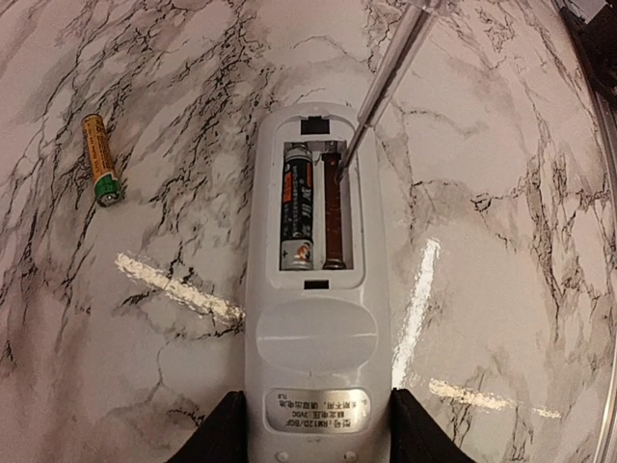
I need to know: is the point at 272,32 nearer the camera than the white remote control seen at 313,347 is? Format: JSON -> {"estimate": false}
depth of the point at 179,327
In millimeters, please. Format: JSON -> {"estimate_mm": 102}
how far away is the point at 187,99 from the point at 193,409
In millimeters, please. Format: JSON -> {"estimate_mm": 126}
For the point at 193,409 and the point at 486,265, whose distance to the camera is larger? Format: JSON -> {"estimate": "point at 486,265"}
